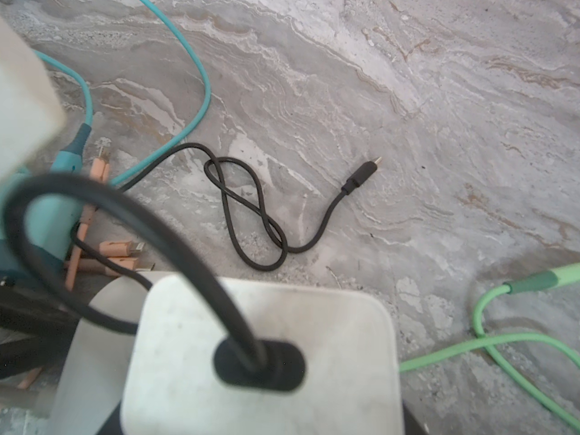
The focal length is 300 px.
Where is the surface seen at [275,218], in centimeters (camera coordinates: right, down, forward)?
(-1.0, 0.0, 17.1)

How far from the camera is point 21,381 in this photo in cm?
12.4

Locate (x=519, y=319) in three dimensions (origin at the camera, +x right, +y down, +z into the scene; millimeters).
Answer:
(115, 47, 176)

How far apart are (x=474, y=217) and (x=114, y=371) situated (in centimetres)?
19.6

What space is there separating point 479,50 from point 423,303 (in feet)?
0.62

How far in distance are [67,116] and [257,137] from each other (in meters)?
0.12

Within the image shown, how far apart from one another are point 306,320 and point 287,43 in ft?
0.67

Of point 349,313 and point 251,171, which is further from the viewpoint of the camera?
point 251,171

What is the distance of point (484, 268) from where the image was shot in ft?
0.60

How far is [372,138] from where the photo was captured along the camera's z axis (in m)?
0.20

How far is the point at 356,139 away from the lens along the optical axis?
19.7 cm

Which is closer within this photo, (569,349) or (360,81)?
(569,349)

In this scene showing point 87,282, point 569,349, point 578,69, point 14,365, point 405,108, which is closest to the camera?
point 14,365

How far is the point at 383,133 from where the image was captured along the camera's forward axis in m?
0.20

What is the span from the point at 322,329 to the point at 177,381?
31 millimetres

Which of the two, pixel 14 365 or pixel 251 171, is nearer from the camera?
pixel 14 365

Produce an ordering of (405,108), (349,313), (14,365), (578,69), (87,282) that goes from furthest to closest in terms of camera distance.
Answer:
(578,69), (405,108), (87,282), (14,365), (349,313)

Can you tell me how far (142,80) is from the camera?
185mm

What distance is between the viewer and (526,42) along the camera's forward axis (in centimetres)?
25.2

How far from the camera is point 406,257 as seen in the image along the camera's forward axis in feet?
0.58

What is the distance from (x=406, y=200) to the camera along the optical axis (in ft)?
0.62

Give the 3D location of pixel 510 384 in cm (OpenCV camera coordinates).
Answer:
(10.2, 7.3, 16.5)

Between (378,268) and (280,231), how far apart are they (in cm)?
5.5
